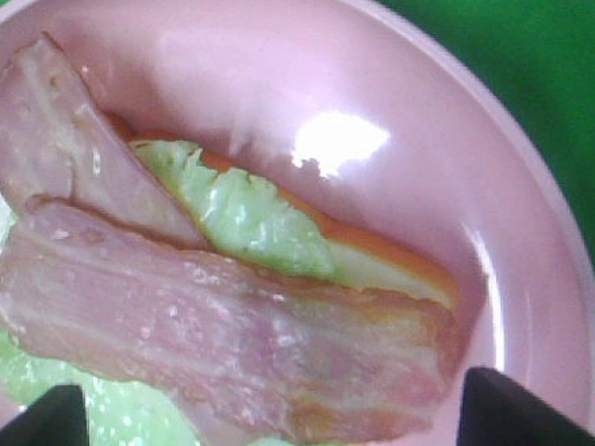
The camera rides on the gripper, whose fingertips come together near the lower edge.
In the wrist camera image, does the gripper need to move up or down to point straight at the pink plate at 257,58?
up
What side-to-side motion aligns the claw with the reddish bacon strip at 299,361? Measure in centimeters.
1.1 to the right
What's the along-axis gap between the gripper tips and the pink plate? Measure in centimeters.
9.0
